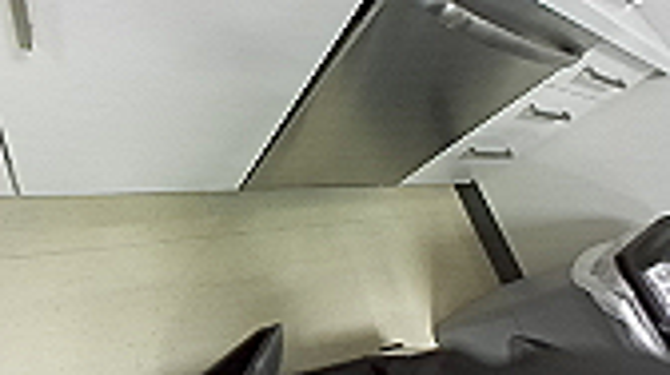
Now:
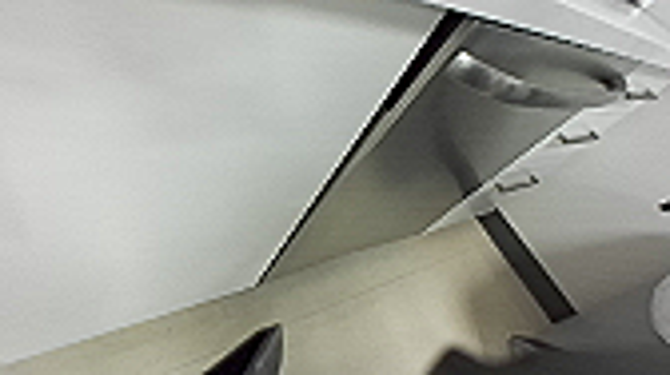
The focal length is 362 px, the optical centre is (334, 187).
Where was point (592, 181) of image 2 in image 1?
[562, 163]
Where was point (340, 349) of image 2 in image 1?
[305, 262]
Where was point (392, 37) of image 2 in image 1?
out of view
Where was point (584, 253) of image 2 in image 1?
[543, 229]
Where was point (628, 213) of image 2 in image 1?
[587, 195]
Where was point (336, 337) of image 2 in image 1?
[303, 252]
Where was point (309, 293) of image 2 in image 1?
[286, 212]
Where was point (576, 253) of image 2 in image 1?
[536, 228]
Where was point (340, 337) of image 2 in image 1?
[307, 253]
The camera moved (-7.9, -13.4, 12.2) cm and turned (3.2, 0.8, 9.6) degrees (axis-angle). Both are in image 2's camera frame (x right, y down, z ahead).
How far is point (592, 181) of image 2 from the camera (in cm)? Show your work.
Same point in image 1: (562, 163)
Lens distortion: small
Without the rotation = (562, 163) rotated by (-3.2, -0.8, -9.6) degrees = (549, 147)
Disparity in x = 549 - 592 = -43 px
Pixels from centre = 549 - 334 = 215 px
Depth = (focal length · move right - pixels from centre · move ahead) / disparity = (362 · (-7.9) - 215 · 12.2) / (-43) = (-2859.8 - 2623) / (-43) = -5482.8 / (-43) = 127.5 cm
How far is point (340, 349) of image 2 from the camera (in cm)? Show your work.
Same point in image 1: (305, 262)
Lens distortion: small
Without the rotation = (305, 262) rotated by (-3.2, -0.8, -9.6) degrees = (314, 288)
Disparity in y = 288 - 349 = -61 px
Pixels from centre = 288 - 187 = 101 px
Depth = (focal length · move down - pixels from centre · move ahead) / disparity = (362 · (-13.4) - 101 · 12.2) / (-61) = (-4850.8 - 1232.2) / (-61) = -6083 / (-61) = 99.7 cm
